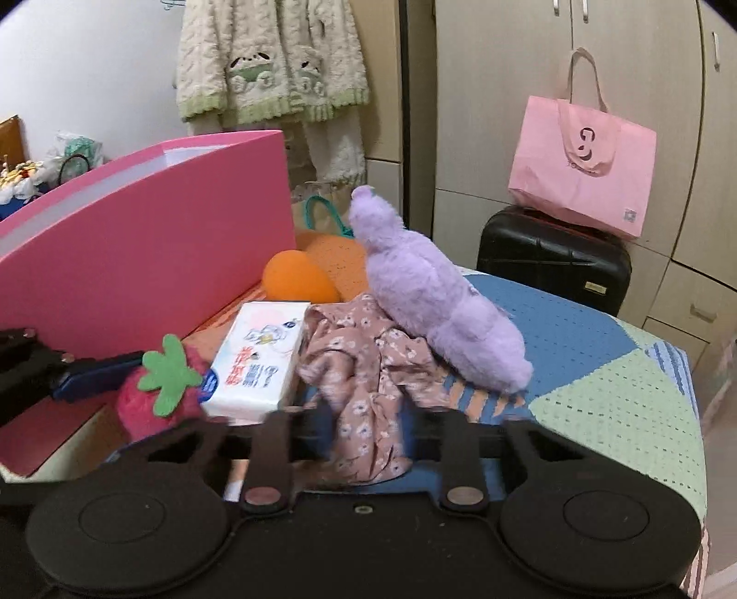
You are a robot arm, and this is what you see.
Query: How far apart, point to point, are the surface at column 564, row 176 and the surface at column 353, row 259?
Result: I'd say 0.575 metres.
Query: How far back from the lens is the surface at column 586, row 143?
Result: Looks like 0.535 metres.
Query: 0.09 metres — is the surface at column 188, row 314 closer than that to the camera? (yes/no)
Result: No
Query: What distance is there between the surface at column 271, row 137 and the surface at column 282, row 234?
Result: That's roughly 0.079 metres.
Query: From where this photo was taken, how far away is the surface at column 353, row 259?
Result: 0.282 metres from the camera.
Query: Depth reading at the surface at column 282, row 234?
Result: The depth is 0.264 metres.
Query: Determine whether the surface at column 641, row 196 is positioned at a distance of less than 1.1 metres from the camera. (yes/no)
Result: Yes
